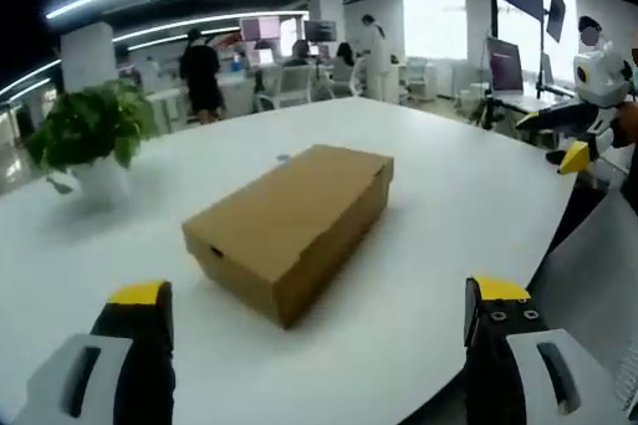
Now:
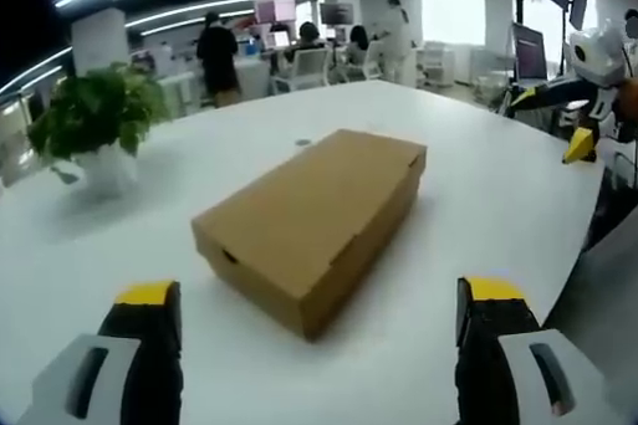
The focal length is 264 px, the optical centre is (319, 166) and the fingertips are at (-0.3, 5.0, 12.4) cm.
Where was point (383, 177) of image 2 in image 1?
[351, 185]
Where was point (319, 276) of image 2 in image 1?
[290, 265]
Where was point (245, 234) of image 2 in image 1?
[230, 233]
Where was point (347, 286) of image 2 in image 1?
[319, 280]
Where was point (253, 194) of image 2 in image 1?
[237, 200]
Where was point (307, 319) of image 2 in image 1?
[281, 305]
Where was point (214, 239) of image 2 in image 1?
[203, 238]
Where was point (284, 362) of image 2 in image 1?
[263, 350]
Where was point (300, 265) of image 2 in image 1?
[275, 256]
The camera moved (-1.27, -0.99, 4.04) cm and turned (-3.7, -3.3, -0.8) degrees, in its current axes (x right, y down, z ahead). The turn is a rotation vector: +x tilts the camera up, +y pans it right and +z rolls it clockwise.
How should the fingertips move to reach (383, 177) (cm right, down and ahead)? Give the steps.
Same point in image 1: (351, 185)
Lens distortion: too large to triangulate
Depth: about 30.5 cm
Right of the camera: about 7.6 cm
Down from the camera: about 1.2 cm
From the fingertips = (right, down, depth) - fingertips = (7.6, 1.2, 30.5) - (-0.3, 5.0, 12.4) = (7.9, -3.8, 18.1) cm
Would closing now pinch that exact spot? no
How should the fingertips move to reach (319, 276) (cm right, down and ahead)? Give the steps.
Same point in image 1: (290, 265)
Lens distortion: small
Without the rotation = (290, 265) rotated by (3.7, 3.3, 0.8) degrees = (305, 245)
Disparity in y = 245 - 276 = -31 px
Pixels from centre = 245 - 166 = 79 px
Depth = (focal length * move down - pixels from centre * move ahead) / disparity = (264 * (-0.99) - 79 * 4.04) / (-31) = (-261.36 - 319.16) / (-31) = -580.52 / (-31) = 18.7 cm
Right of the camera: about 0.0 cm
Down from the camera: about 8.3 cm
From the fingertips = (right, down, depth) - fingertips = (0.0, 8.3, 18.7) - (-0.3, 5.0, 12.4) = (0.3, 3.3, 6.3) cm
Would closing now pinch that exact spot? no
